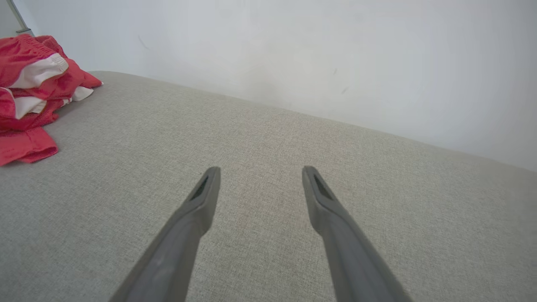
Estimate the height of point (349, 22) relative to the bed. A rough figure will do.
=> 109 millimeters
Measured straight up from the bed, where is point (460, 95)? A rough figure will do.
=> 25 millimeters
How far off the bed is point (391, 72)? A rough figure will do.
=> 37 millimeters
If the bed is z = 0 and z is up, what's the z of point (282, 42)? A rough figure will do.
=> 52 millimeters
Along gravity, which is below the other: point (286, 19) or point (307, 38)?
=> Point (307, 38)
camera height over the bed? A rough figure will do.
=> 175 millimeters
